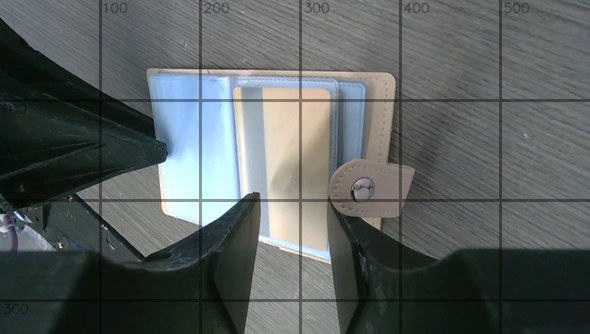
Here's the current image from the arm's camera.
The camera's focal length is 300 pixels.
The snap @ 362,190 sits 0.128 m from the camera.
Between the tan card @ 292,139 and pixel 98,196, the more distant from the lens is pixel 98,196.
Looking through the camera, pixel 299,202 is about 0.164 m away.
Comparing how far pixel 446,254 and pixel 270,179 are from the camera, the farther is pixel 270,179.
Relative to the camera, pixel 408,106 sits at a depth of 0.130 m.
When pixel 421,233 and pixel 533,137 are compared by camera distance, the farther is pixel 421,233.
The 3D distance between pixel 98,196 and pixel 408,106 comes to 0.284 m.
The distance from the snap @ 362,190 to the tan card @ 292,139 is 0.047 m.
